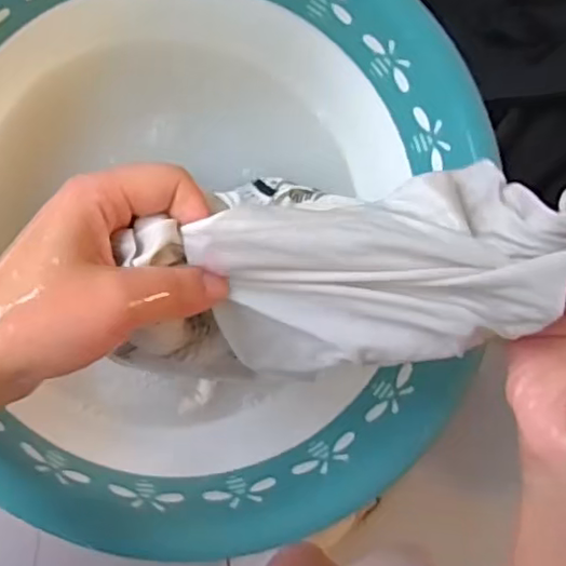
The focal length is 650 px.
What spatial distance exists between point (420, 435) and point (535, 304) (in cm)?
16.0

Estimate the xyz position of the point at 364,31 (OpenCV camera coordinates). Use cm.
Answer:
(4.9, -16.0, 41.8)

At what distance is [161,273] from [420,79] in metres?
0.256

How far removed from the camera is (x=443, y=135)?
1.407 ft

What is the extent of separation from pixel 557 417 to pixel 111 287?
0.182 meters

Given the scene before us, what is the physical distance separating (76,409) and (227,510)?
0.432ft

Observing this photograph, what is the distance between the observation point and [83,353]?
0.228 metres

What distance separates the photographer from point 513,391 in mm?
296

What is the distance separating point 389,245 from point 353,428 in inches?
7.59

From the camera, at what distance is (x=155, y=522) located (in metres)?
0.370

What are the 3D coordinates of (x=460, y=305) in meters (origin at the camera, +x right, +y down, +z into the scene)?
(0.066, 0.007, 0.270)

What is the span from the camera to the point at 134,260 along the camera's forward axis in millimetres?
247

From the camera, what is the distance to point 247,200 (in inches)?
18.46

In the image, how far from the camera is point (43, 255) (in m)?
0.226

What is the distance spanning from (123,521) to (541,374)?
0.228 metres

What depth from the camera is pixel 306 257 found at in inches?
10.12

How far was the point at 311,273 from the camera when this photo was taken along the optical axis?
0.850 feet

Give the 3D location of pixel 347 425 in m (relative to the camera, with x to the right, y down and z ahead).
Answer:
(0.037, 0.088, 0.430)
